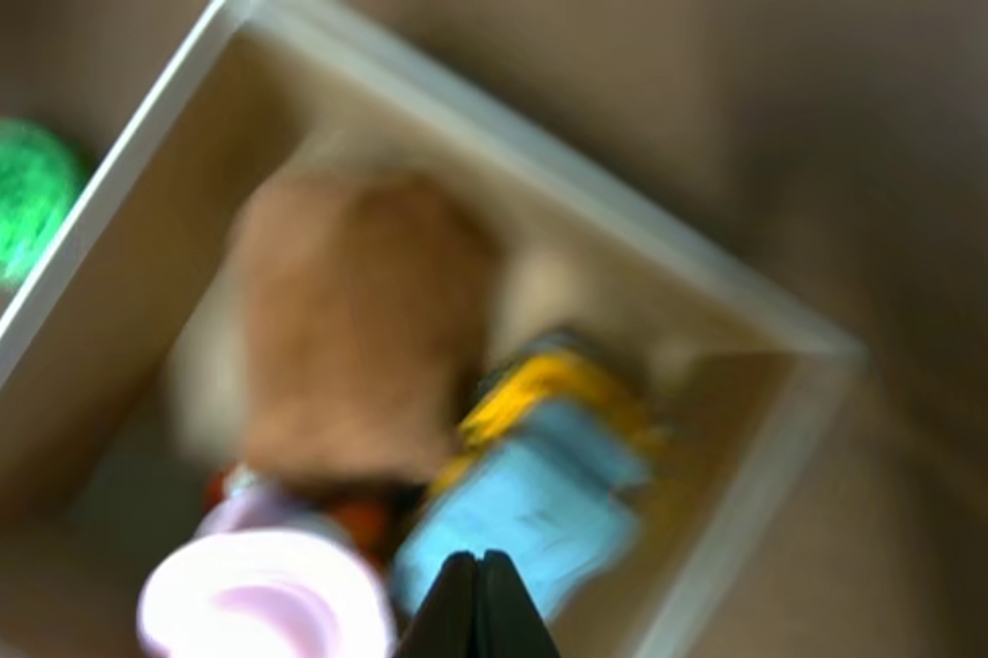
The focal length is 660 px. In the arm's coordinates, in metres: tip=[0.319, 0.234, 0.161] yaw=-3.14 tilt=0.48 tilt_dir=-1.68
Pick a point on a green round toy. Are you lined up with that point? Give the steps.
Green round toy: pixel (5, 181)
Spot straight below the gripper: (453, 496)
Gap right in the picture ≈ -0.159 m
Gap up in the picture ≈ 0.104 m
Picture right, in the arm's axes = (cos(yaw), sin(yaw)) = (cos(-3.14), sin(-3.14)) = (-1.000, -0.002)
Picture up, in the arm's axes = (-sin(yaw), cos(yaw)) = (0.002, -1.000)
Move = gap right · picture right + gap up · picture up = -0.159 · (-1.000, -0.002) + 0.104 · (0.002, -1.000) = (0.159, -0.104) m
Goal = tip + move = (0.319, 0.234) + (0.159, -0.104) = (0.478, 0.130) m
Length of the move = √(0.159² + (-0.104)²) = 0.190 m
Lined up (within 0.02 m)? 0.190 ≥ 0.02, so no
